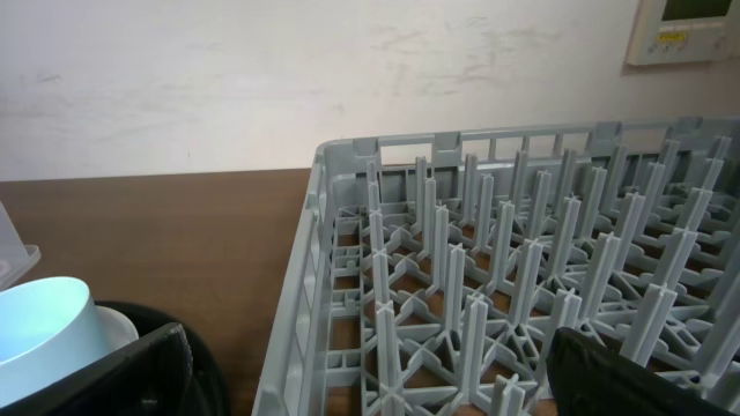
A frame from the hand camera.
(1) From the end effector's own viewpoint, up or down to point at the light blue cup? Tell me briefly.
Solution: Shift down.
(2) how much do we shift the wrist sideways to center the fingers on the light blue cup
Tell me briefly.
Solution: 18.3 cm to the left or so.
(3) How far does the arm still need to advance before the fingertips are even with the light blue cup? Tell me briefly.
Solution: Around 8.0 cm to go.
